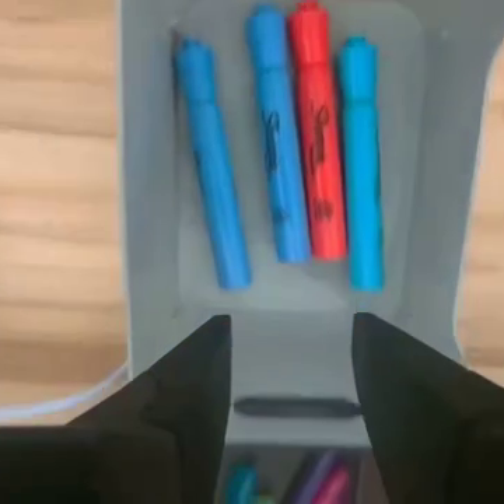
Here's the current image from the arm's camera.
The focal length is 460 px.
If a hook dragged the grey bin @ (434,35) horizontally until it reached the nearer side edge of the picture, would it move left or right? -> Right
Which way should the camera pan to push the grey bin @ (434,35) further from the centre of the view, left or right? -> Left
